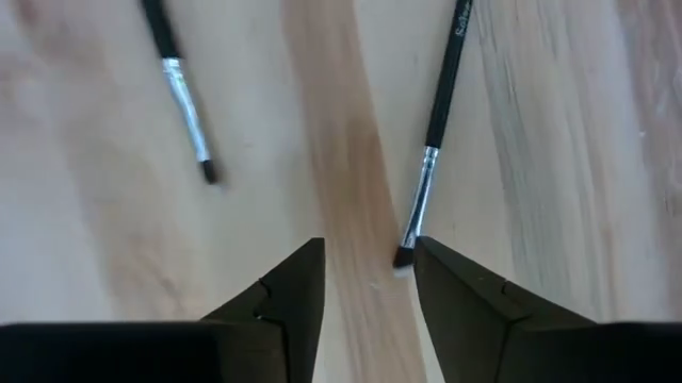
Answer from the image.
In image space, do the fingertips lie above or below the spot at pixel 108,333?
Above
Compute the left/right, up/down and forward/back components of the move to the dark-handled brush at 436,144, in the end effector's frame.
Right: 2.6 centimetres, up: 2.8 centimetres, forward: 3.5 centimetres
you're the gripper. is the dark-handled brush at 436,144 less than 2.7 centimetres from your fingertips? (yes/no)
No
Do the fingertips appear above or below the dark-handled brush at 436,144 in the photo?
Below
